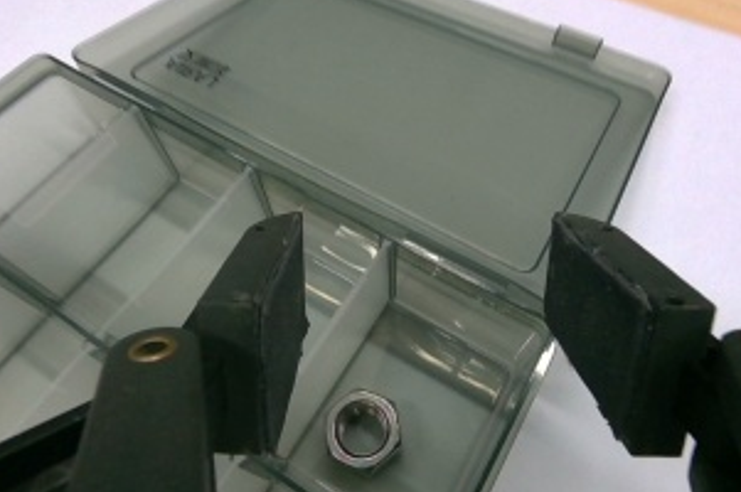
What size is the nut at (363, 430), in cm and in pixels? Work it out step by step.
Actual span ≈ 2.1 cm
Endpoints: (336, 458), (389, 404)
Span in the image = √((389 − 336)² + (458 − 404)²) = 76 px
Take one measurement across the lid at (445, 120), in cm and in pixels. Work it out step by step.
Actual span ≈ 21.4 cm
Endpoints: (140, 14), (624, 182)
Span in the image = √((624 − 140)² + (182 − 14)²) = 512 px
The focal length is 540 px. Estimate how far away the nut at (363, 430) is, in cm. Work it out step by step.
Depth = focal length × actual span / span in the image = 540 × 2.1 / 76 = 14.9 cm
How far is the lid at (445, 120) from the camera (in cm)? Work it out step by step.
Depth = focal length × actual span / span in the image = 540 × 21.4 / 512 = 22.6 cm
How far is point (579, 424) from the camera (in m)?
0.161
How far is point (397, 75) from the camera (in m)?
0.231
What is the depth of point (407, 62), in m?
0.235
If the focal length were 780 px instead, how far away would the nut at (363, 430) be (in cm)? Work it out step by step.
Depth = focal length × actual span / span in the image = 780 × 2.1 / 76 = 21.6 cm
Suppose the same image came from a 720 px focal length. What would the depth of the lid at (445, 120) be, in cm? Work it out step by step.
Depth = focal length × actual span / span in the image = 720 × 21.4 / 512 = 30.1 cm
